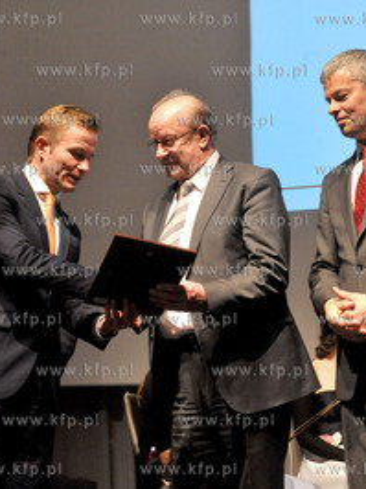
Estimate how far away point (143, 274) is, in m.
2.525
